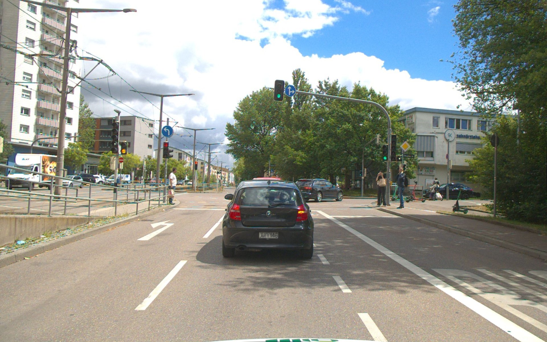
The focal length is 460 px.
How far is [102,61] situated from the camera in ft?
78.7

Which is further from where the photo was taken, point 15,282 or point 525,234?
point 525,234

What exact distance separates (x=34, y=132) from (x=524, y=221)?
80.1 metres

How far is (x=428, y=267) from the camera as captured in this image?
7.85m

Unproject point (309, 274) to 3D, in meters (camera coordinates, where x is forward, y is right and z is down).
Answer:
(7.31, 0.50, 1.61)

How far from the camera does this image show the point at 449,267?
26.5 feet

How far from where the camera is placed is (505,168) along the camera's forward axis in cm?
1670

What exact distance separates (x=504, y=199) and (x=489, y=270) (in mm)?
10604

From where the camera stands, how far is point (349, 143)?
51.5m

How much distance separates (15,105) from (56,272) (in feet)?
257

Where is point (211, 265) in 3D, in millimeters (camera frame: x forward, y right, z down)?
(7840, -1136, 1584)

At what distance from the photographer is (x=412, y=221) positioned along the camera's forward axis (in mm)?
16235

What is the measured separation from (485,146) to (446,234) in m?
7.08

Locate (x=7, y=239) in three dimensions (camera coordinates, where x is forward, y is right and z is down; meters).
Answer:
(8.51, -5.00, 1.25)

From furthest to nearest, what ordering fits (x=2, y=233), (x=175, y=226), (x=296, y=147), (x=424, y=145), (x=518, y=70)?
(x=296, y=147)
(x=424, y=145)
(x=175, y=226)
(x=518, y=70)
(x=2, y=233)

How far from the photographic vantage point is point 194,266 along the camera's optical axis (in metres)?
7.72

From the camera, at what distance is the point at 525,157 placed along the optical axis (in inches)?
621

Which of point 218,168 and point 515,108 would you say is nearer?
point 515,108

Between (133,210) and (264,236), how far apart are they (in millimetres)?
12663

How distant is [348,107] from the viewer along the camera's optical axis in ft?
178

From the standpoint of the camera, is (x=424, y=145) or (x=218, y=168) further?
(x=218, y=168)

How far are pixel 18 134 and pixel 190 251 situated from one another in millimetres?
77417

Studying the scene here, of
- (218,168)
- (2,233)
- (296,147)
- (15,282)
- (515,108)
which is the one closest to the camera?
(15,282)
